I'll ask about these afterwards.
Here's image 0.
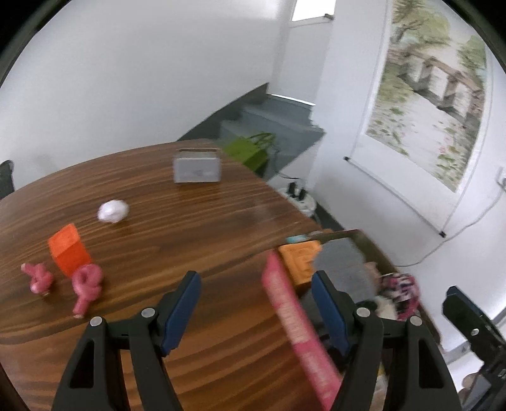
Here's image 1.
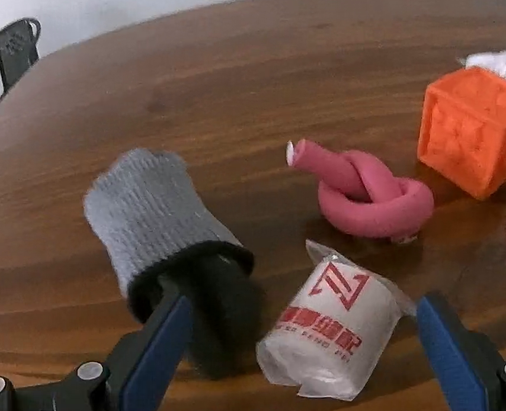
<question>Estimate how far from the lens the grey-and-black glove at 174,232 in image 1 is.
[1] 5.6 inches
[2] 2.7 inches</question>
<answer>[1]</answer>
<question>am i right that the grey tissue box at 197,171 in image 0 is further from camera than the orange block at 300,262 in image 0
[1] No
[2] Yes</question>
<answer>[2]</answer>
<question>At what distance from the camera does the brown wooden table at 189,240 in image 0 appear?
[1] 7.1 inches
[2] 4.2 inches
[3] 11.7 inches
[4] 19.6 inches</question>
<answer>[3]</answer>
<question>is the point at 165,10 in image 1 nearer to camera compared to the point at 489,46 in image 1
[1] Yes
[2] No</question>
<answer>[2]</answer>
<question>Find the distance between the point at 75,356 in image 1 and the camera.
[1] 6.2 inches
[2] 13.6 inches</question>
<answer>[1]</answer>
